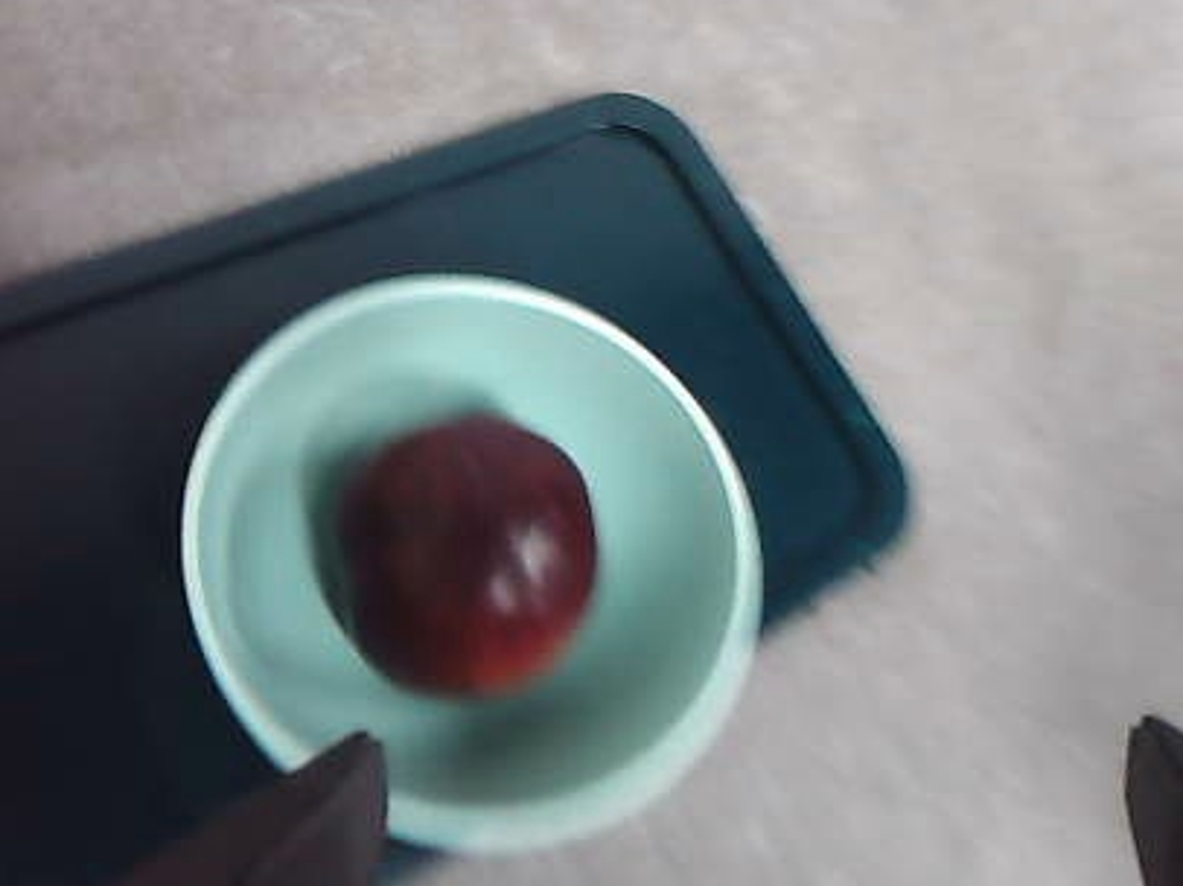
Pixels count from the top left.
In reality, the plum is 5.5 cm wide.
